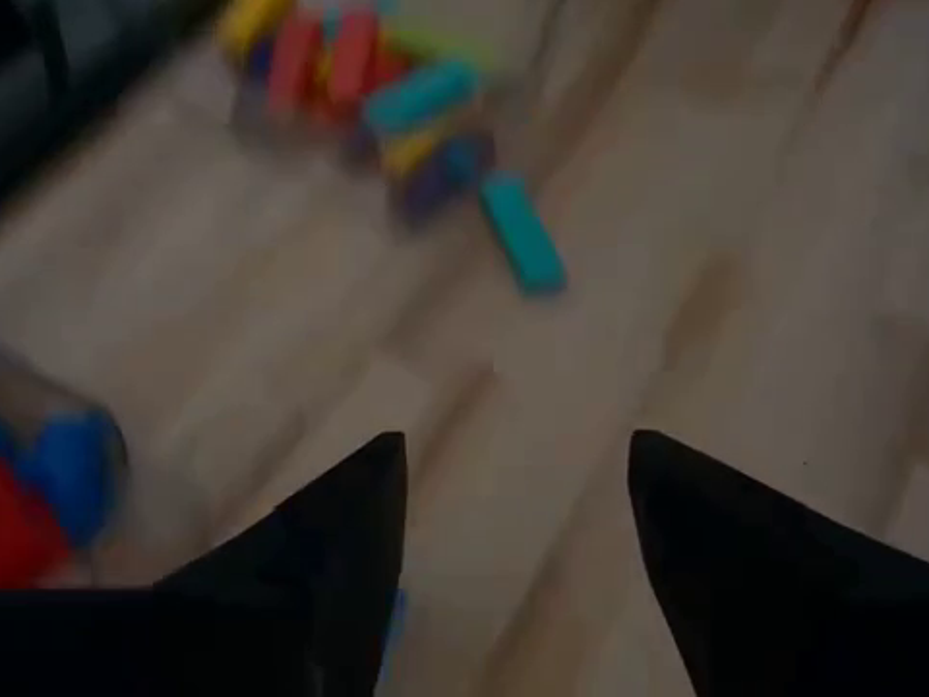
jaw alignment to the red block located at 0,543: left by 7.8 inches / down by 4.0 inches
required lateral move for the long yellow block located at 237,28: left
remaining stroke from the gripper tips to the long yellow block located at 237,28: 14.5 inches
tool tip to the red block located at 0,543 along axis: 4.4 inches
forward end effector travel left to the blue block located at 521,231: 10.7 inches
